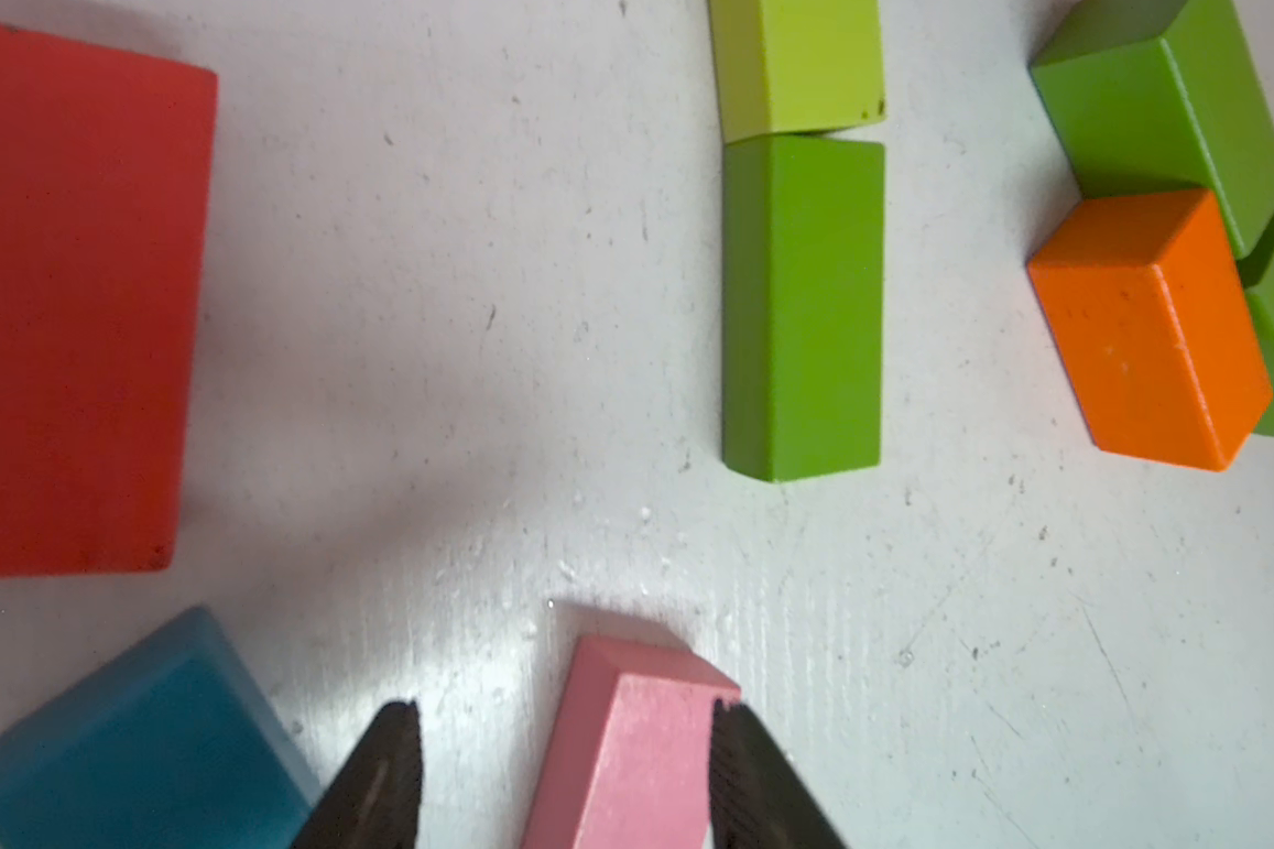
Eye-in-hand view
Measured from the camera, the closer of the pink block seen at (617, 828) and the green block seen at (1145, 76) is the pink block.
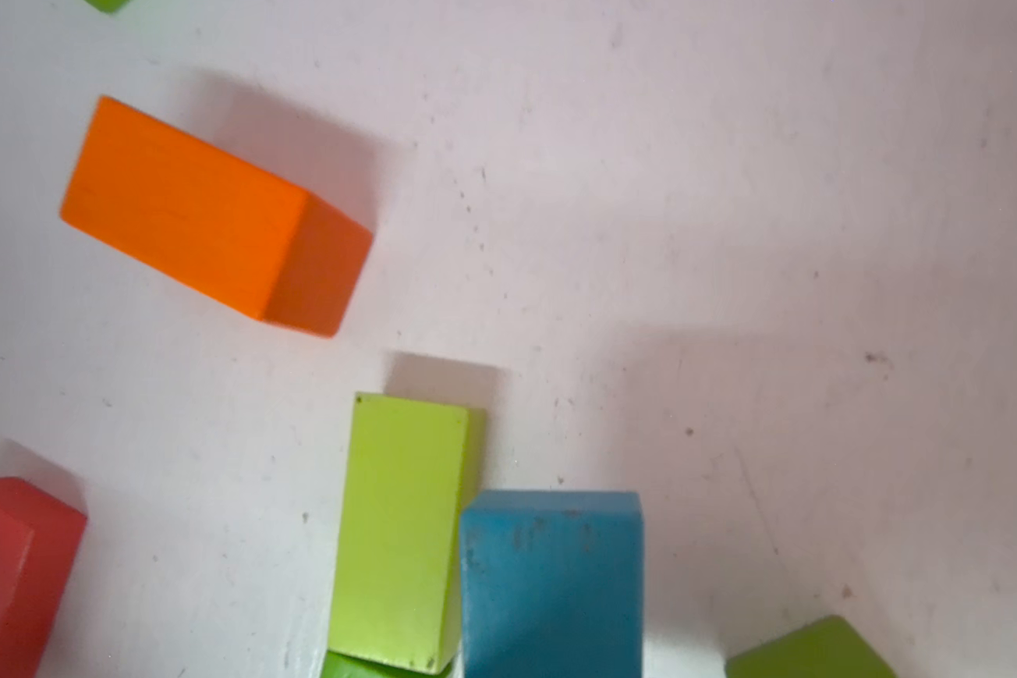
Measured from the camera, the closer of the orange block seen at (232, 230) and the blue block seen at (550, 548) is the blue block.
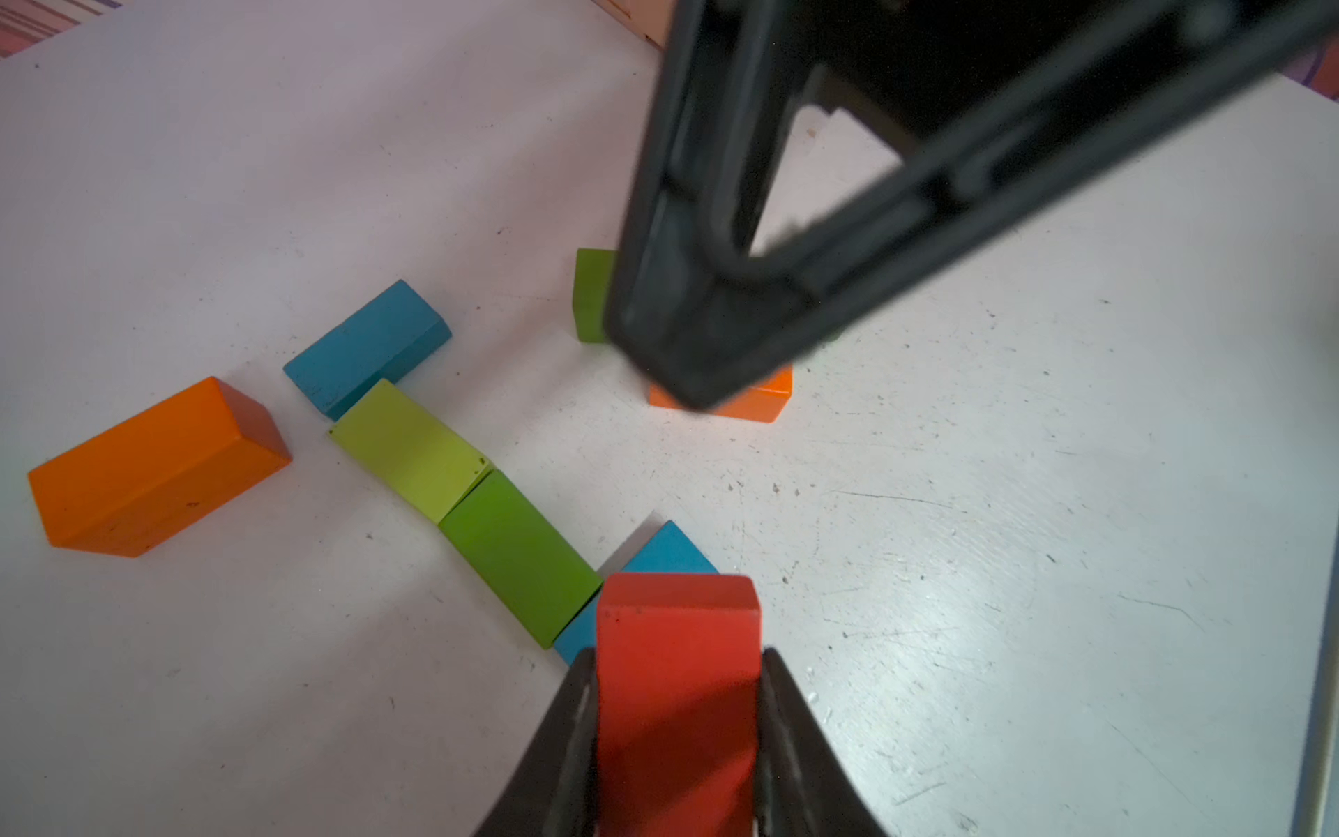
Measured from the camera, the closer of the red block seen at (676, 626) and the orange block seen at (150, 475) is the red block.
